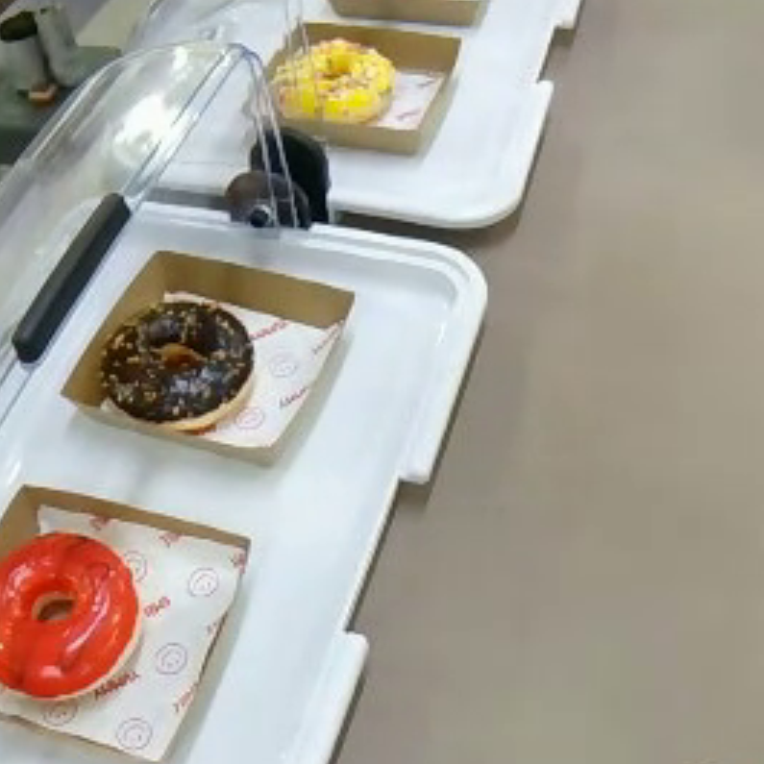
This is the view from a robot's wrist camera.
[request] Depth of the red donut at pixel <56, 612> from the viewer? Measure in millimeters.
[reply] 532 mm.
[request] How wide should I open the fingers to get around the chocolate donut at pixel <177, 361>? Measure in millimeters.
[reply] 91 mm.
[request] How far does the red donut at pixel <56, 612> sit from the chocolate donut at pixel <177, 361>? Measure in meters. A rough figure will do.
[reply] 0.17 m.
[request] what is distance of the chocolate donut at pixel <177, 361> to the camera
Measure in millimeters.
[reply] 615 mm.
